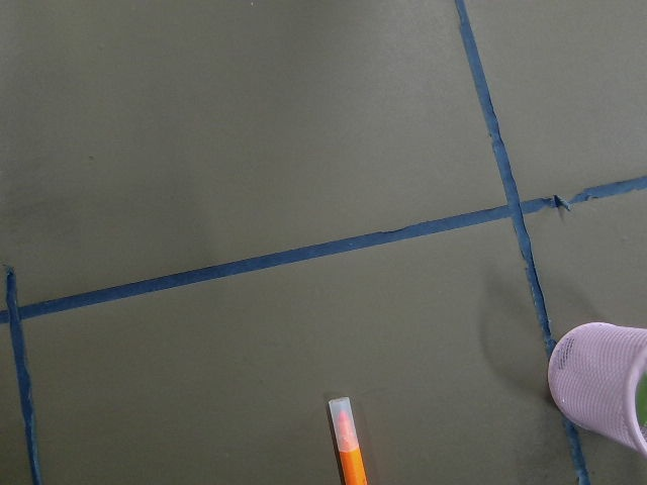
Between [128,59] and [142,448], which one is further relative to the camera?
[128,59]

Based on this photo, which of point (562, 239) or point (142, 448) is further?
point (562, 239)

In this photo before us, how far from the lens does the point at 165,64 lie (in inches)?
15.13

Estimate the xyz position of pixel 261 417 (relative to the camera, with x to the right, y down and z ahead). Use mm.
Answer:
(-47, 130, 355)

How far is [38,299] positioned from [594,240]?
17.25 inches

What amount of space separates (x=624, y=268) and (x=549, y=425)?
13.8cm

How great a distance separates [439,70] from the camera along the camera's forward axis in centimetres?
38.8

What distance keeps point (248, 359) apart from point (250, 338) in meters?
0.015

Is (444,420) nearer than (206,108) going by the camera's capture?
Yes

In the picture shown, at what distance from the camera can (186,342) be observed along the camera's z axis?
1.181 ft

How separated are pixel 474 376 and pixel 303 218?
0.180 metres

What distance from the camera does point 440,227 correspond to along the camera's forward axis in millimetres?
374

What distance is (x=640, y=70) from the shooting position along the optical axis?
0.392 metres

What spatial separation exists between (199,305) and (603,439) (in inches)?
12.83

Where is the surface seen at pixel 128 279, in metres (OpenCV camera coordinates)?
(-0.151, 0.026, 0.364)

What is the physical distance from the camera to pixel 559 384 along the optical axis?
34.9 cm

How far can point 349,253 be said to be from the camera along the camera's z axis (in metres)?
0.370

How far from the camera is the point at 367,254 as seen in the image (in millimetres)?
370

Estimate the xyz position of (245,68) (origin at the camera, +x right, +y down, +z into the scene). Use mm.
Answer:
(-65, -145, 385)

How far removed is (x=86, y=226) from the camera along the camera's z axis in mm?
368

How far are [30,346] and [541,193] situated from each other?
1.365ft
